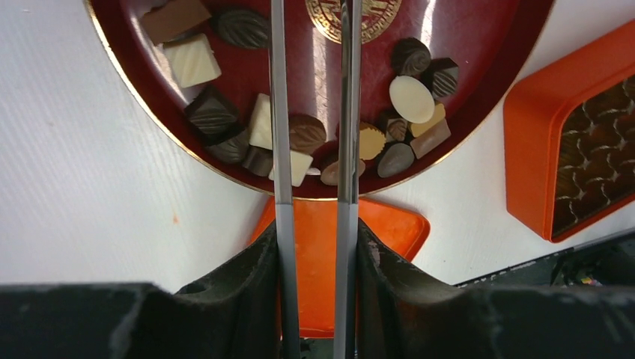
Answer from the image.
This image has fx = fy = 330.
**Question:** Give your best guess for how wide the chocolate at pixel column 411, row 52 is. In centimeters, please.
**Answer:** 3 centimeters

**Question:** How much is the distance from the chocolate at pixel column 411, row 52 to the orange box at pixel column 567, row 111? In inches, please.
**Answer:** 5 inches

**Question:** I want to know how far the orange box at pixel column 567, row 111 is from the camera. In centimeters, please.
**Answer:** 25 centimeters

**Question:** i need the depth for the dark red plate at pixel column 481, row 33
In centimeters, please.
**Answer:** 26 centimeters

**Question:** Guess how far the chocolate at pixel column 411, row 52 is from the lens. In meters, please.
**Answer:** 0.23 meters

